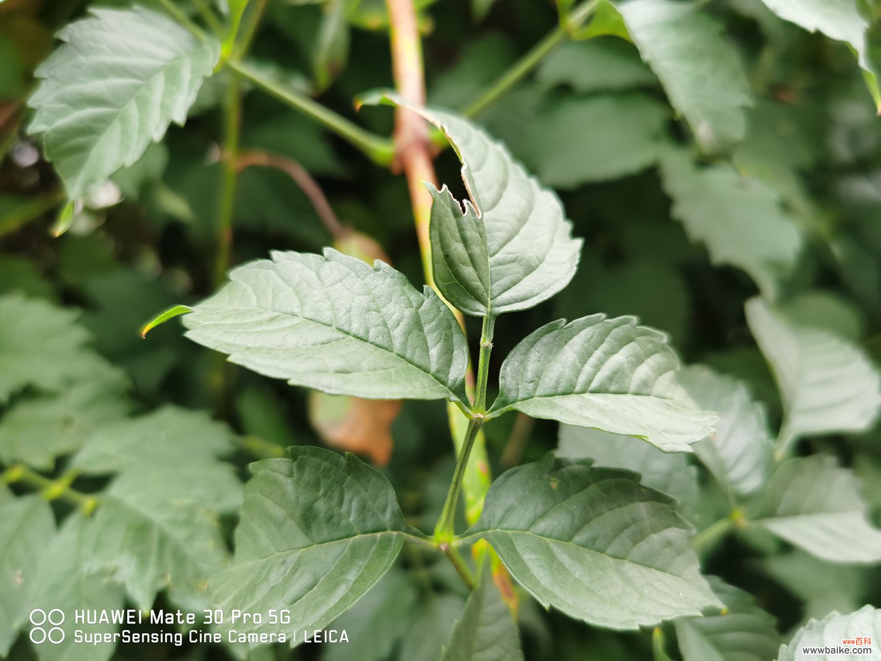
(1) How much further away from here is the spot at pixel column 14, row 76 than the green leaf at column 336, row 328, in inches? Answer in a sentence.
Solution: It's 4.3 inches farther away.
(2) Could you estimate how far the green stem at column 228, row 179 is from the camera, in inches? Tell me briefly.
Solution: Estimated at 8.6 inches.
(3) Depth-wise, how much farther is the spot at pixel column 847, row 536 than the spot at pixel column 525, row 247, in inches? Tell me briefly.
Solution: 1.0 inches farther.
